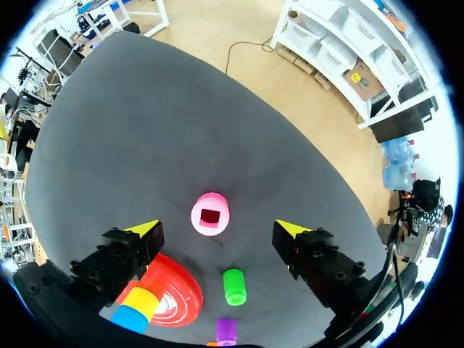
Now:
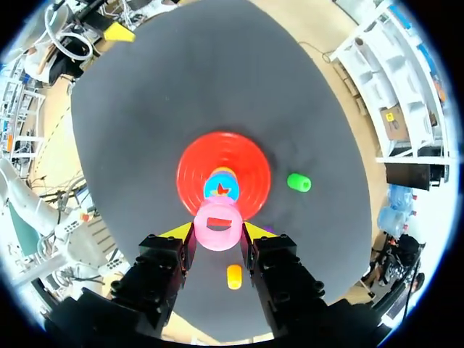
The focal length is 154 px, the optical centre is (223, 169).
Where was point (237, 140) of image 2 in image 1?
hidden
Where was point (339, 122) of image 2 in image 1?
[289, 151]
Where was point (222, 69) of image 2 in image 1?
[93, 160]
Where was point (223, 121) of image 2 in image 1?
hidden
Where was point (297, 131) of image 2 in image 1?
hidden
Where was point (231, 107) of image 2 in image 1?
[115, 213]
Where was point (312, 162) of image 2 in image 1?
[253, 246]
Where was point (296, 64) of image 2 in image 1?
[180, 90]
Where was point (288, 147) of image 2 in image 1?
[203, 243]
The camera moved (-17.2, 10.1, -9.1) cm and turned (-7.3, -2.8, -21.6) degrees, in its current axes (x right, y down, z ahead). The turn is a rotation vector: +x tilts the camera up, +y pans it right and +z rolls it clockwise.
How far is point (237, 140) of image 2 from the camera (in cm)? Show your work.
Same point in image 1: hidden, so can't triangulate
Depth by eye: about 26.0 cm
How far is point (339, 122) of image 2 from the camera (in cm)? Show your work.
Same point in image 1: (289, 151)
Lens distortion: too large to triangulate
Depth by eye: about 27.3 cm
